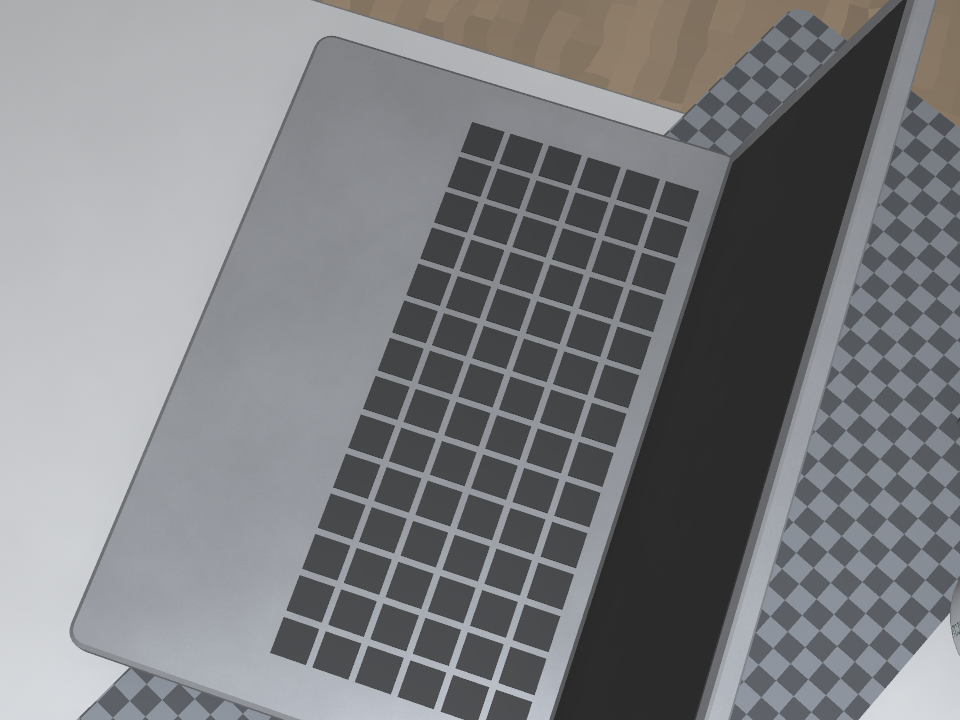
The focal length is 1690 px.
Along the camera's viewing axis, the laptop at (499, 400) is 29.5 inches out.
Along the camera's viewing axis, the spot at (702, 350) is 27.5 inches out.
Along the camera's viewing axis, the spot at (350, 0) is 62.6 inches out.
Along the camera's viewing axis, the spot at (532, 265) is 30.3 inches out.
Along the camera's viewing axis, the spot at (750, 294) is 26.0 inches out.
